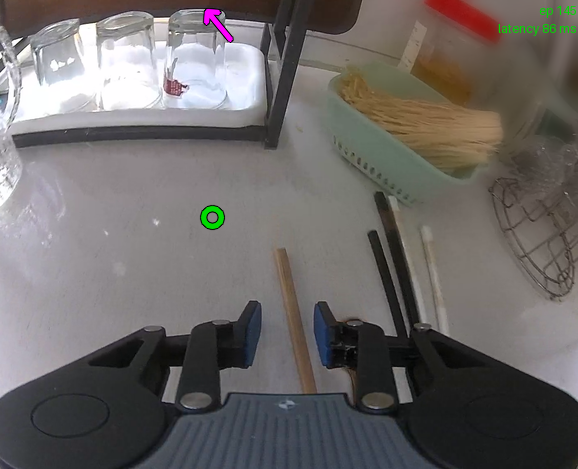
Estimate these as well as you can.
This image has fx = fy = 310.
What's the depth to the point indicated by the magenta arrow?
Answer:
8.1 inches
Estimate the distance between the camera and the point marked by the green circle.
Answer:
8.1 inches
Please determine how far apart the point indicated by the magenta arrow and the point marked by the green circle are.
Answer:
7.0 inches
